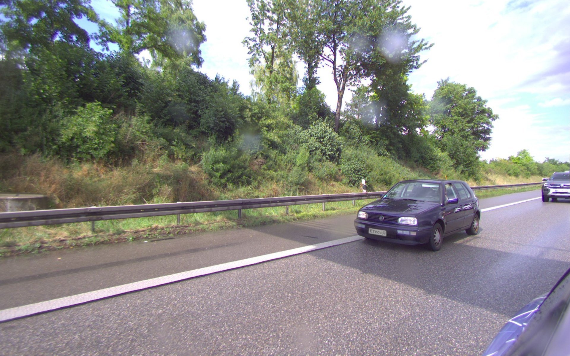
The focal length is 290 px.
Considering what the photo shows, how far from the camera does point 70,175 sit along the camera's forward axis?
29.6 ft

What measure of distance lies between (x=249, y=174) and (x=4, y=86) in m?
9.55

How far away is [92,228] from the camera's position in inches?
268

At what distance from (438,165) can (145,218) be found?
27966 mm

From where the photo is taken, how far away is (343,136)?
877 inches

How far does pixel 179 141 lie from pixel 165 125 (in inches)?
51.7

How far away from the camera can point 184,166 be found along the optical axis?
12.1 metres

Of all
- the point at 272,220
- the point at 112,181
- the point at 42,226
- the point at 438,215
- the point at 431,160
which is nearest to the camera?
the point at 438,215

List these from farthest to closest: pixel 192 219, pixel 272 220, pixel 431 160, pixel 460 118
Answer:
pixel 460 118 > pixel 431 160 > pixel 272 220 > pixel 192 219

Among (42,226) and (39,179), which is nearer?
(42,226)

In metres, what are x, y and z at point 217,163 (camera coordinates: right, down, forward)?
(-2.57, -0.42, 11.98)

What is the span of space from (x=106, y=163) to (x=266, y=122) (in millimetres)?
8218

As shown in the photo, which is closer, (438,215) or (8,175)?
(438,215)

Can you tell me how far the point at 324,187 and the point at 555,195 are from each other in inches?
548

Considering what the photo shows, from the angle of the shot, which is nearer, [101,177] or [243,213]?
[243,213]

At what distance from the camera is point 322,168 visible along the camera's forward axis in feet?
56.9

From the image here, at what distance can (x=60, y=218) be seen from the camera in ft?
20.2

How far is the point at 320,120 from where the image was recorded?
68.9ft

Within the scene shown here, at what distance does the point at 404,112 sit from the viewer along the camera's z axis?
88.7ft

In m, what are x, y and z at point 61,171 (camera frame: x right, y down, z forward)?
(-7.18, -0.11, 9.62)

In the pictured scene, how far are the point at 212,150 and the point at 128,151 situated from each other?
321cm

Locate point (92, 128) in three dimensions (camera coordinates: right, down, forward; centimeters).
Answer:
(-641, -149, 999)

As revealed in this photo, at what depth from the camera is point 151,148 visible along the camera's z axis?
1184 cm
